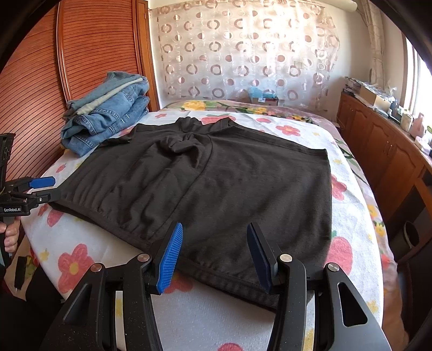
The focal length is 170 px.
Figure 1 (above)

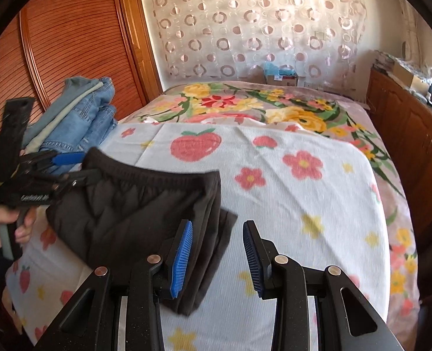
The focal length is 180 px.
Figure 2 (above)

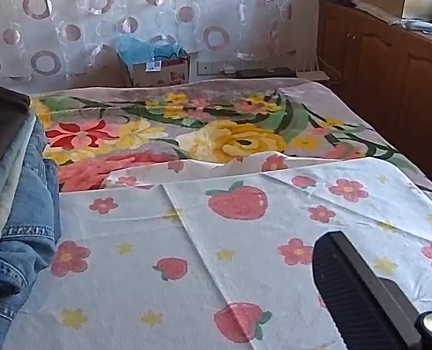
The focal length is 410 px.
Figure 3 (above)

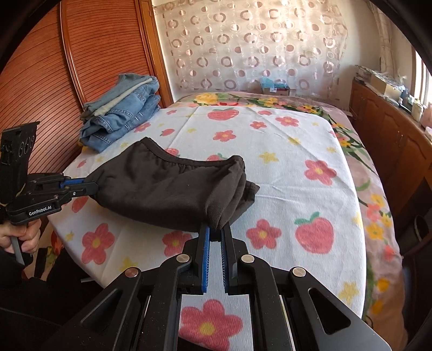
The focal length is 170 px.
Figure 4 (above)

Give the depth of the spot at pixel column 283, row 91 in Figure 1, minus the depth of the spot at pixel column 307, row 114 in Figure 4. 1.332m
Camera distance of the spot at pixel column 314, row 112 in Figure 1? 1.686m
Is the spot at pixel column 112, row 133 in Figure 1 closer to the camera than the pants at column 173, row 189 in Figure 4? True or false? false
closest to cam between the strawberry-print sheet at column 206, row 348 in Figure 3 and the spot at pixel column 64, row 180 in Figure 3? the strawberry-print sheet at column 206, row 348 in Figure 3
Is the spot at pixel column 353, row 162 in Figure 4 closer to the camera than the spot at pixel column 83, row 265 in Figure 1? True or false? false
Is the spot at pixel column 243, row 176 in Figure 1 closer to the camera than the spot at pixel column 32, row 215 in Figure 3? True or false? true
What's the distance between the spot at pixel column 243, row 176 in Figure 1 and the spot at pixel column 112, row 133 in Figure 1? 0.330m
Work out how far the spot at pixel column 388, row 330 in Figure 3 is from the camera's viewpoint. 0.077m
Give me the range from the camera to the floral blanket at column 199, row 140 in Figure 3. 1.229m
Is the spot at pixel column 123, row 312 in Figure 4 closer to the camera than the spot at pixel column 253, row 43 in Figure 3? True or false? true
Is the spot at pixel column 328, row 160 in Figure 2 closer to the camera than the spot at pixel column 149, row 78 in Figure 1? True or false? true
